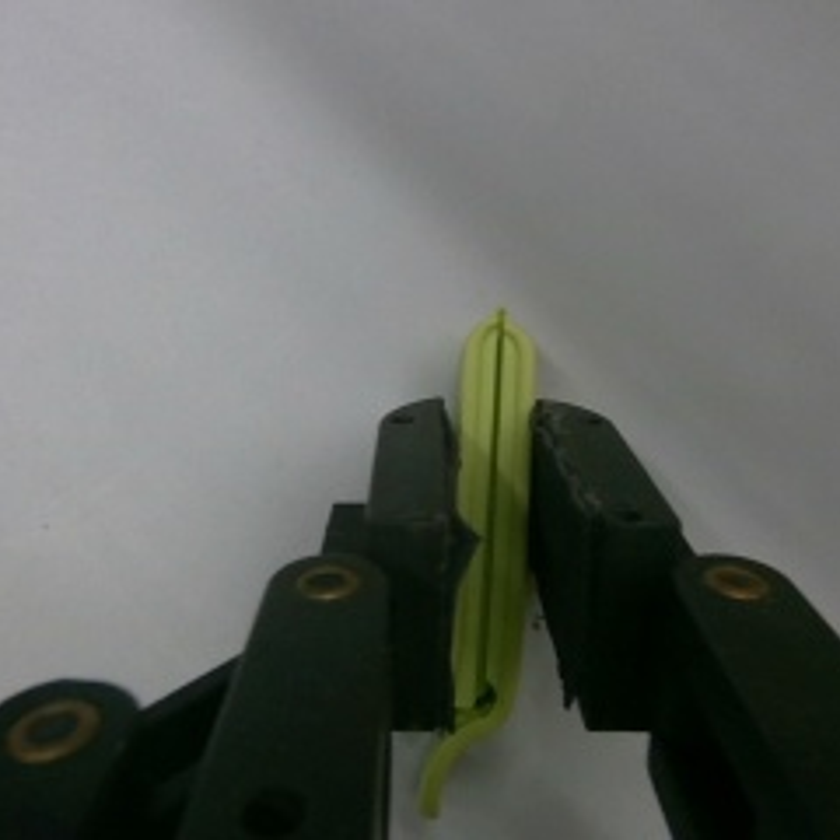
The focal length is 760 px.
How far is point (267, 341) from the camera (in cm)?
11.7
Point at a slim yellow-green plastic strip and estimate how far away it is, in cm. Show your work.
Position in the image: (495, 488)
Edges: (470, 744), (510, 319)
Apparent size = √((510 - 470)² + (744 - 319)²) = 427 px
Physical size ≈ 5.6 cm
Distance from the camera = focal length × physical size / apparent size = 760 × 5.6 / 427 = 10.0 cm
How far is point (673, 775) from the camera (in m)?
0.069
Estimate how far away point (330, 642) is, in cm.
6.3
